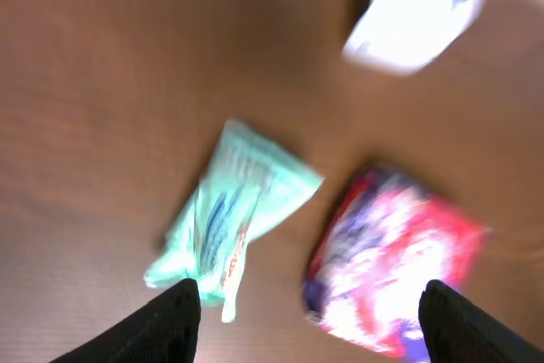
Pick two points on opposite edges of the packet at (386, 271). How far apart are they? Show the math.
Actual span ≈ 13.1 cm
Edges: (354, 343), (424, 188)
Apparent span = √((424 - 354)² + (343 - 188)²) = 170 px
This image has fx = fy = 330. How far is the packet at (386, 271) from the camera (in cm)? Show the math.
Depth = focal length · actual span / apparent span = 330 · 13.1 / 170 = 25.4 cm
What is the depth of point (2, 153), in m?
0.20
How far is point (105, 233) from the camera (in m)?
0.22
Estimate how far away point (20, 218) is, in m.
0.20
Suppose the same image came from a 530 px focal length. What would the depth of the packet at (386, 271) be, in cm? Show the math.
Depth = focal length · actual span / apparent span = 530 · 13.1 / 170 = 40.8 cm
